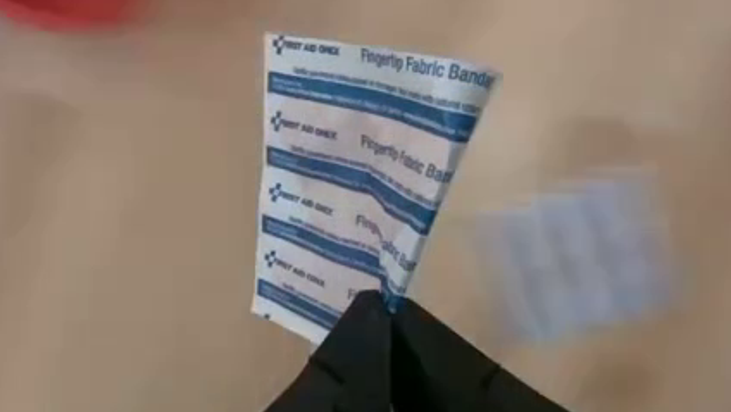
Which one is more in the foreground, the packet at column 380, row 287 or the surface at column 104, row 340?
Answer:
the packet at column 380, row 287
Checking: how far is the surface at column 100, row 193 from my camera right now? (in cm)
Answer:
23.5 cm
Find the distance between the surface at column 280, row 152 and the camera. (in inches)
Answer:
4.5 in
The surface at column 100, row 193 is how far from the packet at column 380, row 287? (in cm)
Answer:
17.3 cm
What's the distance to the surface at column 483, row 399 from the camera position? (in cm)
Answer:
6.7 cm
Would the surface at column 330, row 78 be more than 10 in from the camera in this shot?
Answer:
nope
